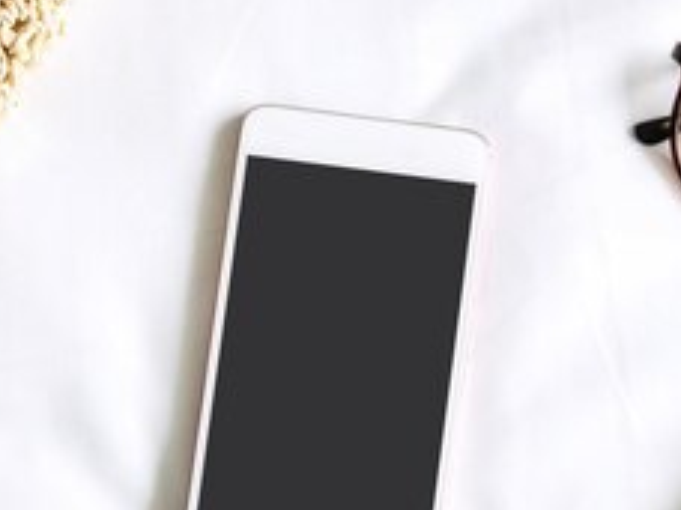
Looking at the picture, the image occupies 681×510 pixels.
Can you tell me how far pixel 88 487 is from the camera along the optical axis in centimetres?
67

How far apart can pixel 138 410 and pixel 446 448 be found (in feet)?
0.37

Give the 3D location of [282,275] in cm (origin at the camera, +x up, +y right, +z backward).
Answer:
(-1, -2, -66)

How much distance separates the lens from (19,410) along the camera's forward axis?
670 mm

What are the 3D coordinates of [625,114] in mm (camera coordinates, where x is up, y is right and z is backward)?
(51, 103, -670)

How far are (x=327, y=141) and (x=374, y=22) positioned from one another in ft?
0.16

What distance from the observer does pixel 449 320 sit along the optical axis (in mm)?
658

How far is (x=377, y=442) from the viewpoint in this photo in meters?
0.65

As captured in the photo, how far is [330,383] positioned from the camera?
66 cm

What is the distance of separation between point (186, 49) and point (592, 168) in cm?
15

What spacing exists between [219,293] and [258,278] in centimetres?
2

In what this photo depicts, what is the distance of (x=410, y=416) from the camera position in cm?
66

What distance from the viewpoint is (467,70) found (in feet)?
2.21

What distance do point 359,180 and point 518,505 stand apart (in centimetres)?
13

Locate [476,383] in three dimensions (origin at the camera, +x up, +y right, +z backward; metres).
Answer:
(-0.05, 0.05, -0.66)

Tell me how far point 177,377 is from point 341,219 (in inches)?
3.3

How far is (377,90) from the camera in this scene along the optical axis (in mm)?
673

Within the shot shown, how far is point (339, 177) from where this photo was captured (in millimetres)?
668
